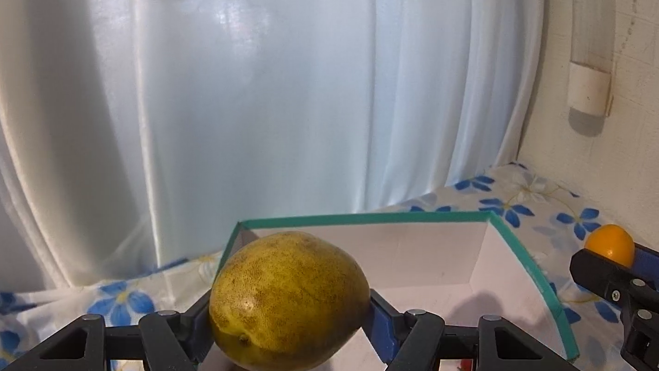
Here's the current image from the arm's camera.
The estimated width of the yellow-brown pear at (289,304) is 5.3 cm.
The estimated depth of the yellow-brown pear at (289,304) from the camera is 10.1 cm.
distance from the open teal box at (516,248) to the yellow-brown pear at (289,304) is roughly 29.4 cm
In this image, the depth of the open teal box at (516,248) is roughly 28.9 cm.
